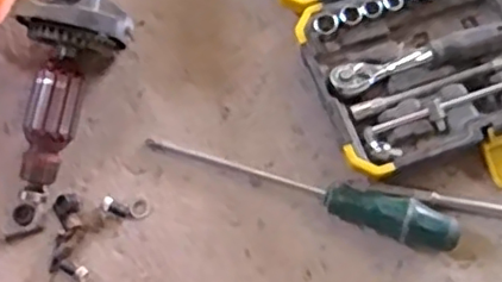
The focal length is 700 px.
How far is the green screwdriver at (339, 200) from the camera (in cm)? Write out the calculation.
Opposite edges: (150, 138), (446, 250)
Physical size parallel to the image plane ≈ 23.6 cm
Size in the image = √((446 - 150)² + (250 - 138)²) = 316 px
Depth = focal length × physical size / size in the image = 700 × 23.6 / 316 = 52.3 cm
